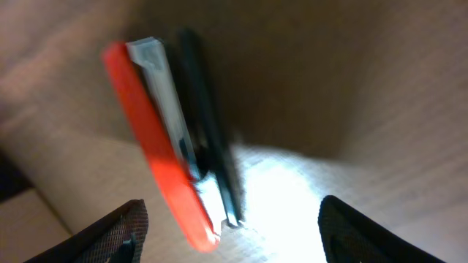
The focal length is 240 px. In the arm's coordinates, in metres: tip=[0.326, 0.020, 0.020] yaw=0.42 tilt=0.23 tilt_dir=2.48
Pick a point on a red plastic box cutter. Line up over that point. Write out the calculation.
Red plastic box cutter: pixel (179, 136)
Going straight down, the gripper lands at: (238, 181)
Gap right in the picture ≈ -0.026 m
Gap up in the picture ≈ 0.028 m
Picture right, in the arm's axes = (cos(yaw), sin(yaw)) = (cos(0.42), sin(0.42)) = (0.913, 0.408)
Picture up, in the arm's axes = (-sin(yaw), cos(yaw)) = (-0.408, 0.913)
Move = gap right × picture right + gap up × picture up = -0.026 × (0.913, 0.408) + 0.028 × (-0.408, 0.913) = (-0.035, 0.015) m
Target = tip + move = (0.326, 0.020) + (-0.035, 0.015) = (0.291, 0.035) m
Distance to move = √((-0.035)² + 0.015²) = 0.038 m
Lined up before moving (within 0.02 m)? 0.038 ≥ 0.02, so no
